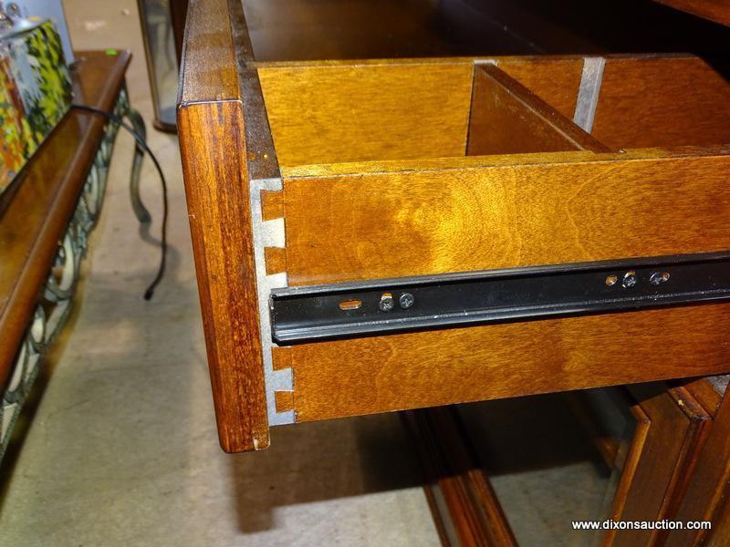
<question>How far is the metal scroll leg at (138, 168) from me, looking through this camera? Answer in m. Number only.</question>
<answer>1.94</answer>
